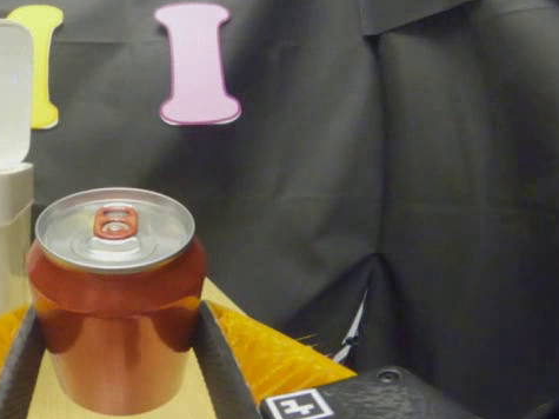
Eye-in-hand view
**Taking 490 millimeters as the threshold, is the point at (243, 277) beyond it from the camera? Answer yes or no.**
Yes

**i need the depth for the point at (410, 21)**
706 millimeters

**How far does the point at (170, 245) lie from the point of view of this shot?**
114 millimeters

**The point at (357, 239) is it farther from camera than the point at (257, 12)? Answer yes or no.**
Yes

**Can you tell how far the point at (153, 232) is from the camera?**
117 millimeters

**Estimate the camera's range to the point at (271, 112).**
794 millimeters

